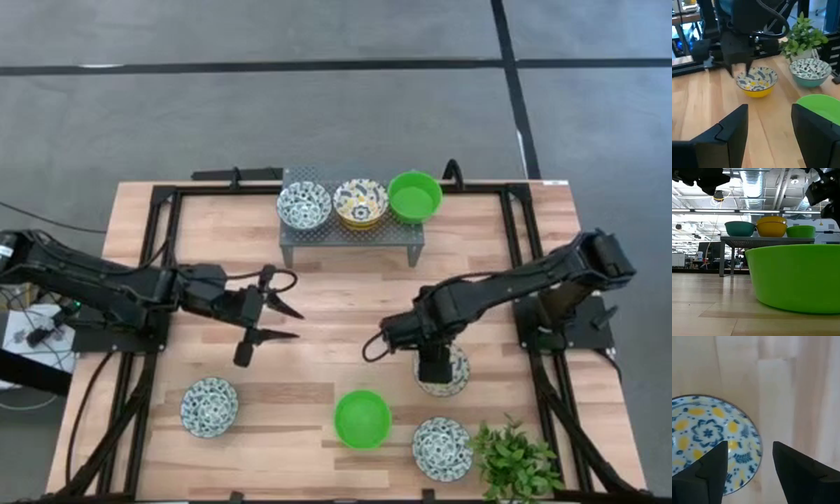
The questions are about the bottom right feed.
Is the yellow bowl near [700, 445] left or right of the gripper, and by how much?
left: 5.6 centimetres
What's the camera's distance to the yellow bowl near [700, 445]?
19.2 centimetres
